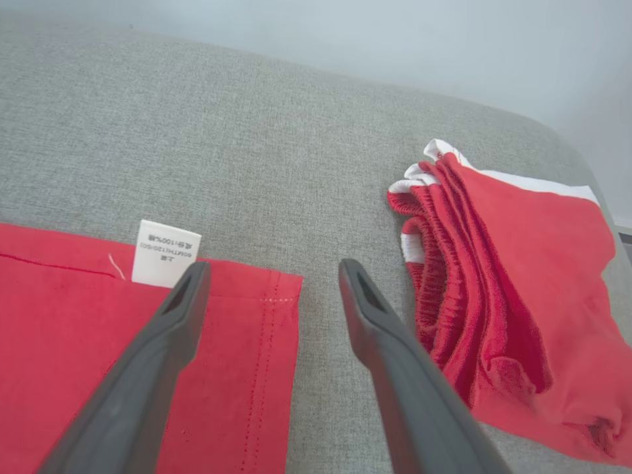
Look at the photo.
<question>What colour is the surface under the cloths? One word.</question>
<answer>Grey</answer>
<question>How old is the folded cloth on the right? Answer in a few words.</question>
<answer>Can't tell from the photo.</answer>
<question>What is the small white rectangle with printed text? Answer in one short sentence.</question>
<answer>It is a fabric label.</answer>
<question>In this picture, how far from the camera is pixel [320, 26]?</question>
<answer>37.3cm.</answer>
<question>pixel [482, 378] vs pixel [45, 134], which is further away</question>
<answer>Pixel [45, 134].</answer>
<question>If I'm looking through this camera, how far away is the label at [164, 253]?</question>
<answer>13.7cm.</answer>
